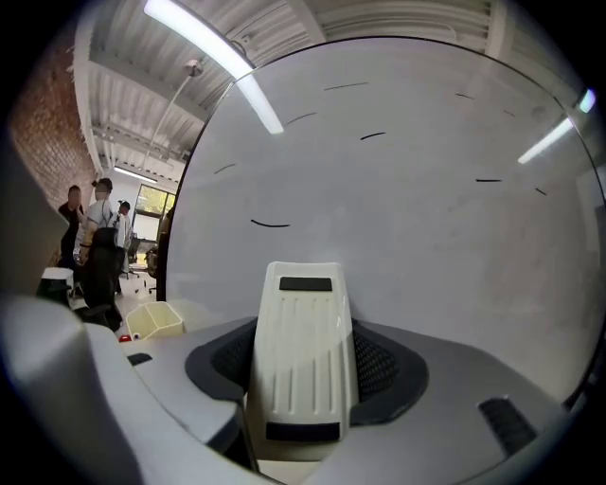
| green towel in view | No. |
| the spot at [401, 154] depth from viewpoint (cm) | 10.9 |
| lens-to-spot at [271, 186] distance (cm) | 16.0 |
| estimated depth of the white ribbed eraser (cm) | 6.0 |
